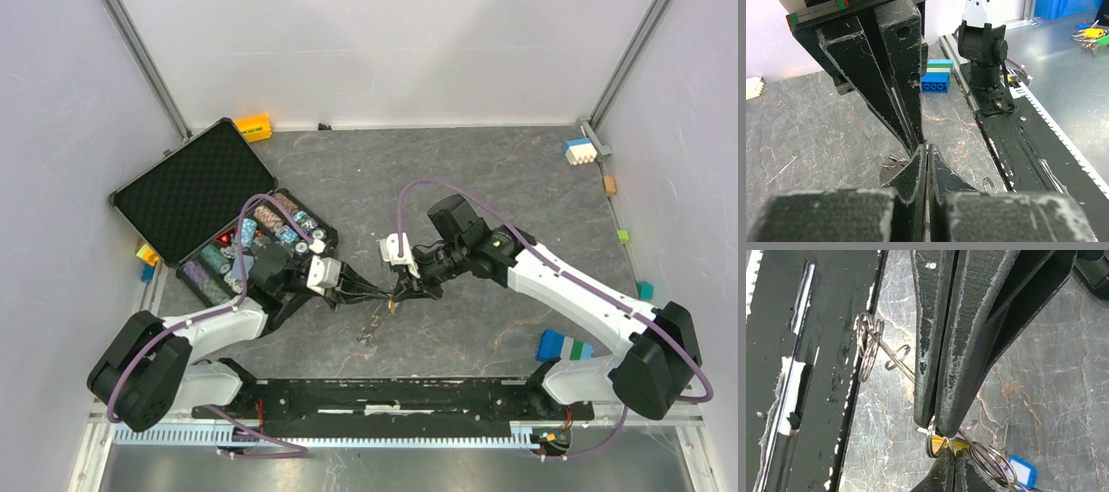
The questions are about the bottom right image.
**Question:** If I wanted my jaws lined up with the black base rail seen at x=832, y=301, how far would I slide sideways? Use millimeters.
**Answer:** 119 millimeters left, approximately.

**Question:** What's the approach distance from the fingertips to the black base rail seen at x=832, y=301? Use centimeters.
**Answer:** 21.3 centimeters from the fingertips.

